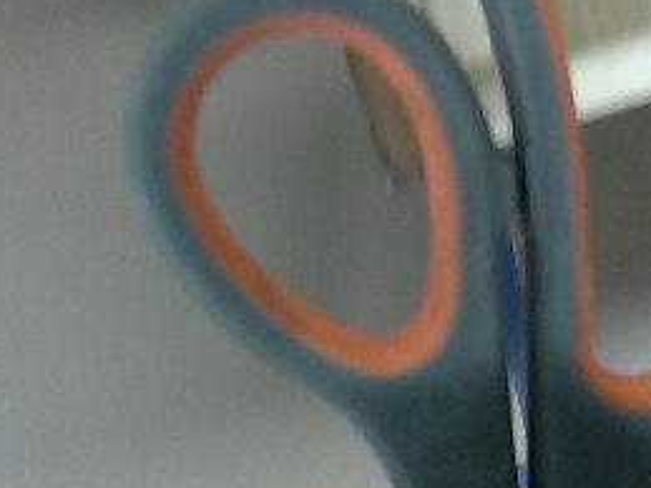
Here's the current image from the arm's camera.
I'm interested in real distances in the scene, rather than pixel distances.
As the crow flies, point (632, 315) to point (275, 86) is 0.136 meters.
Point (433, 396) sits 0.139 meters from the camera.
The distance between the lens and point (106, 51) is 0.379 meters.
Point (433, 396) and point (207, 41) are 0.051 meters apart.
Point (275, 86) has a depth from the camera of 0.371 meters.
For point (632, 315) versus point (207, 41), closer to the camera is point (207, 41).
